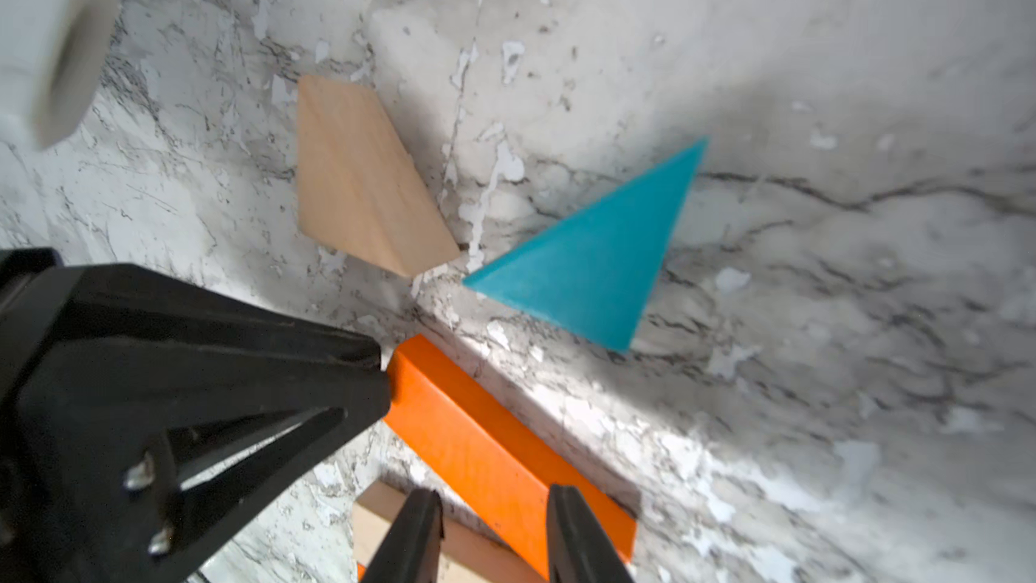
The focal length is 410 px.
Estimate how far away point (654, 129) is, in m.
0.096
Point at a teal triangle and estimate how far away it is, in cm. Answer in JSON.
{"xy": [578, 275], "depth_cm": 8.3}
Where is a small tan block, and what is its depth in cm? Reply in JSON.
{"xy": [364, 199], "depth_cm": 10.6}
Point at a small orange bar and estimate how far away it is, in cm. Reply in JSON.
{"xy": [473, 442], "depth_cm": 12.5}
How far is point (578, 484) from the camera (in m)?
0.122
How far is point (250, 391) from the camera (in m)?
0.100
